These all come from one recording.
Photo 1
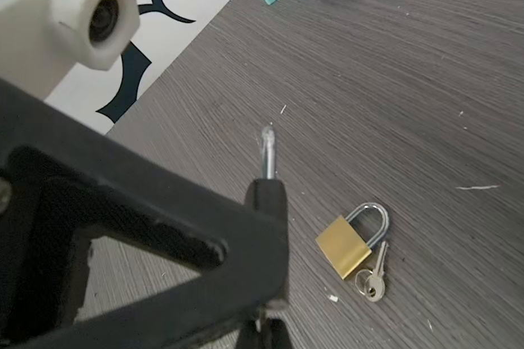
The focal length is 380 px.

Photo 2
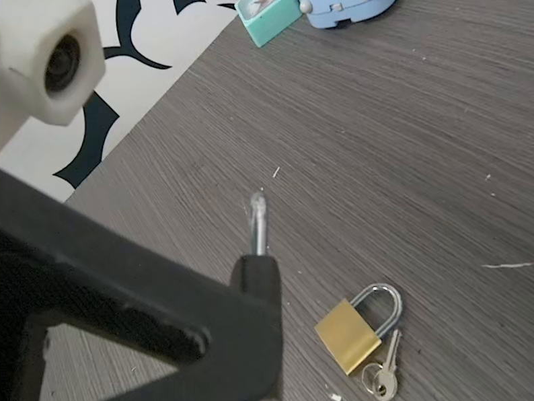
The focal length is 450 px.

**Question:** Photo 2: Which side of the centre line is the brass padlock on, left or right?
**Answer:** right

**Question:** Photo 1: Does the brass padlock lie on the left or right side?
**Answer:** right

